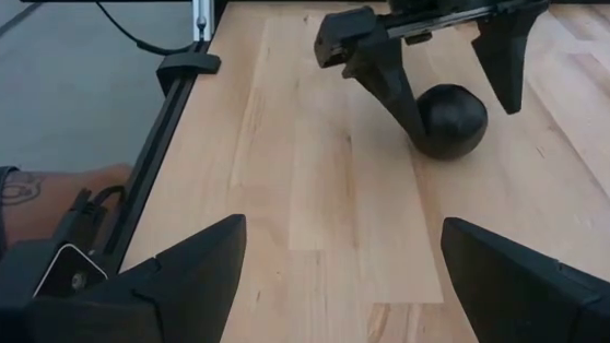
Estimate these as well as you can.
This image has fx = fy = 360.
> In this picture, how far from the camera is pixel (136, 6)?
49.6 centimetres
> the table at pixel (342, 255) further than 30 centimetres from cam
no
> distance camera pixel (234, 66)
37.4 centimetres
> Pick the farther one: pixel (223, 278) or pixel (420, 63).
pixel (420, 63)
> Which of pixel (33, 84) and pixel (466, 129) is at the front, depth-wise?
pixel (466, 129)
> Tell me if pixel (203, 107) is beyond 46 centimetres from the camera.
no
> how far is pixel (136, 6) from the table at pixel (342, 255) in real life
46.9 centimetres
